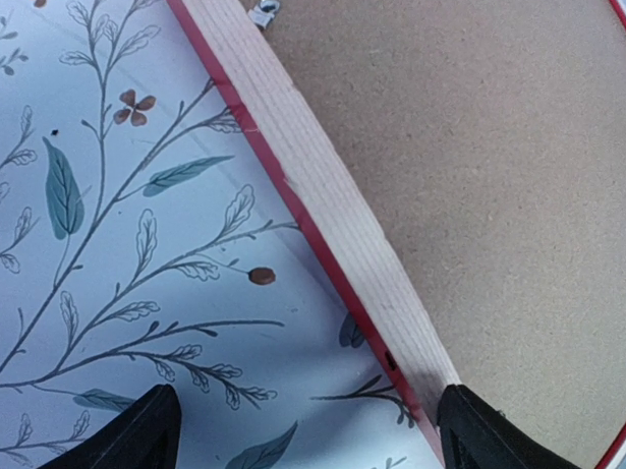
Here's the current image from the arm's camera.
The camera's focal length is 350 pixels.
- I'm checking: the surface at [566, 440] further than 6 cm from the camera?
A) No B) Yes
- B
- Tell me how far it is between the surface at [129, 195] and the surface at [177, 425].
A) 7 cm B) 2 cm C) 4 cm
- A
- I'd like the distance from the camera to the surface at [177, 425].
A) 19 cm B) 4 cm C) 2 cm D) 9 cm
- D
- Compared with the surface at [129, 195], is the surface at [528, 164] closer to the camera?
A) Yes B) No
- B
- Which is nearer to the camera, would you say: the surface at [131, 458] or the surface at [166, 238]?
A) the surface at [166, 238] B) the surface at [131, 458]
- B
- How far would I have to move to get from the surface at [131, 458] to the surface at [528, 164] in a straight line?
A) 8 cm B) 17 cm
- B
